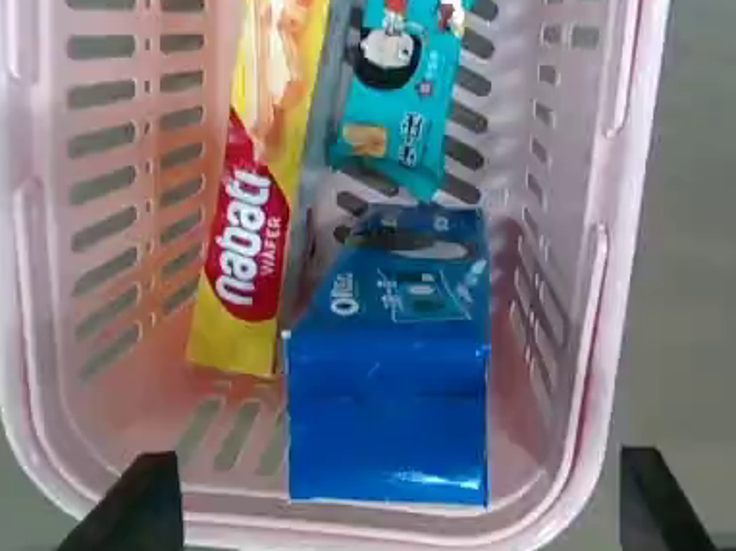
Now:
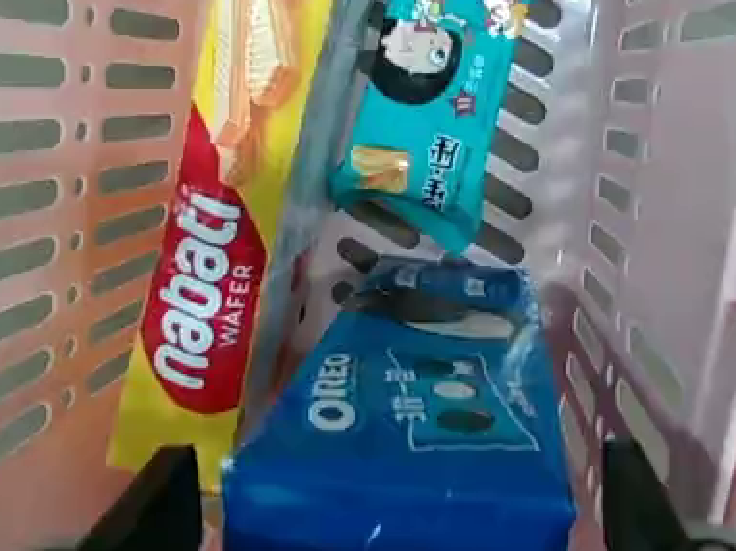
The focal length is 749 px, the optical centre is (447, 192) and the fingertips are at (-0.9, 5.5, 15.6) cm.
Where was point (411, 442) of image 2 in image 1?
[393, 318]
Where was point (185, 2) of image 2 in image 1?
[207, 20]
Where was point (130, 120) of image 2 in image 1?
[177, 114]
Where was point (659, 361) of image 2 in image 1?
[560, 267]
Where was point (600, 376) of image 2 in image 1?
[532, 282]
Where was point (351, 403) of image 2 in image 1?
[356, 300]
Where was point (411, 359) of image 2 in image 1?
[393, 273]
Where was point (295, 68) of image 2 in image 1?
[302, 80]
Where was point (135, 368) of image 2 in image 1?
[202, 294]
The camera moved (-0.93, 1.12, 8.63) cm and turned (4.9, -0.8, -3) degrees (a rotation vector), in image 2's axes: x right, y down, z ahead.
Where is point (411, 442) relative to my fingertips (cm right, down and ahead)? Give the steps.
Match in image 1: (393, 318)
Lens distortion: small
Corrected for the turn = (393, 318) rotated by (-4.9, 0.8, 3) degrees = (394, 382)
Disparity in y = 382 - 442 = -60 px
Pixels from centre = 382 - 192 = 190 px
Depth = (focal length * move down - pixels from centre * move ahead) / disparity = (749 * 1.12 - 190 * 8.63) / (-60) = (838.88 - 1639.7) / (-60) = -800.82 / (-60) = 13.3 cm
Right of the camera = (x - centre x) * depth / focal length = (411 - 447) * 13.3 / 749 = -0.6 cm
Down from the camera = (y - centre y) * depth / focal length = (442 - 192) * 13.3 / 749 = 4.4 cm
From the fingertips = (right, down, depth) - fingertips = (-0.6, 4.4, 13.3) - (-0.9, 5.5, 15.6) = (0.3, -1.1, -2.3) cm
Is that point where the fingertips would close? maybe
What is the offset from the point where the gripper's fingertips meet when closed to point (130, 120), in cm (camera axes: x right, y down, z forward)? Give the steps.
Match in image 1: (177, 114)
Lens distortion: small
Corrected for the turn = (177, 114) rotated by (-4.9, 0.8, 3) degrees = (193, 165)
Disparity in x = 193 - 130 = 63 px
Pixels from centre = 193 - 447 = -254 px
Depth = (focal length * move right - pixels from centre * move ahead) / disparity = (749 * (-0.93) - (-254) * 8.63) / 63 = (-696.57 - (-2192.02)) / 63 = 1495.45 / 63 = 23.7 cm
Right of the camera = (x - centre x) * depth / focal length = (130 - 447) * 23.7 / 749 = -10.0 cm
Down from the camera = (y - centre y) * depth / focal length = (120 - 192) * 23.7 / 749 = -2.3 cm
From the fingertips = (right, down, depth) - fingertips = (-10.0, -2.3, 23.7) - (-0.9, 5.5, 15.6) = (-9.1, -7.8, 8.1) cm
Is that point where the fingertips would close? no
